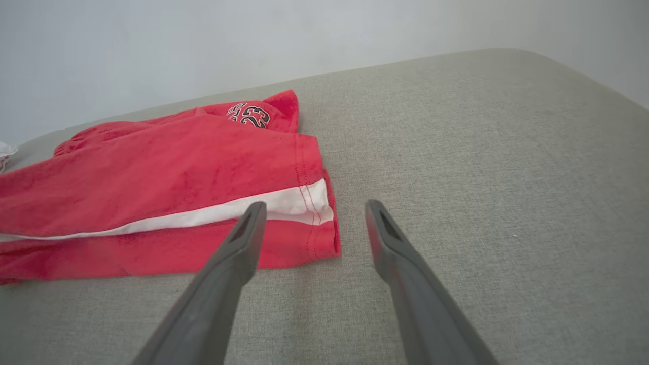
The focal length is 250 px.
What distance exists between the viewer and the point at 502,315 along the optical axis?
13.8cm

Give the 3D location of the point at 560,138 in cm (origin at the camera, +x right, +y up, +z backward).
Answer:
(21.1, 5.7, -21.3)

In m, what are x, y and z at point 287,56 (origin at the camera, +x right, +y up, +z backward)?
(-0.088, 0.333, -0.559)

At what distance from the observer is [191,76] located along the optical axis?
23.28 inches

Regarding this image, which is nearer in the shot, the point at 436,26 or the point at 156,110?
the point at 156,110

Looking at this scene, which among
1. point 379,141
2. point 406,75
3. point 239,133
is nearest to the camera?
point 239,133

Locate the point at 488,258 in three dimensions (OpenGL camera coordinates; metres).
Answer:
(0.105, -0.037, -0.157)

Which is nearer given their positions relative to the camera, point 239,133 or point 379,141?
point 239,133

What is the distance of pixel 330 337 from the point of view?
146 millimetres

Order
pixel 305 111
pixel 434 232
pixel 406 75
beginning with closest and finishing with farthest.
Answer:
pixel 434 232, pixel 305 111, pixel 406 75

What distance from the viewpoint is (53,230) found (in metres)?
0.190

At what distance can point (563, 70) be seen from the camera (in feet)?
1.040

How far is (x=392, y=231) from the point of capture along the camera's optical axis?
0.312 feet

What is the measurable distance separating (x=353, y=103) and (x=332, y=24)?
332mm

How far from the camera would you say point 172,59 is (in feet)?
1.847

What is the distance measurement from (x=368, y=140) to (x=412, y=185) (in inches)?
2.77

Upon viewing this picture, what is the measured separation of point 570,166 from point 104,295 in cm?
38.4

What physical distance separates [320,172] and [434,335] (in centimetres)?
12.7

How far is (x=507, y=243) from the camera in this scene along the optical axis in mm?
161

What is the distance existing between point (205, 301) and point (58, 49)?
0.869 metres

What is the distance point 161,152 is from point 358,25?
1.642 feet

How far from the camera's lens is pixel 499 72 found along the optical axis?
317 millimetres

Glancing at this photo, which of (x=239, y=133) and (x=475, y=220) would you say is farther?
(x=239, y=133)
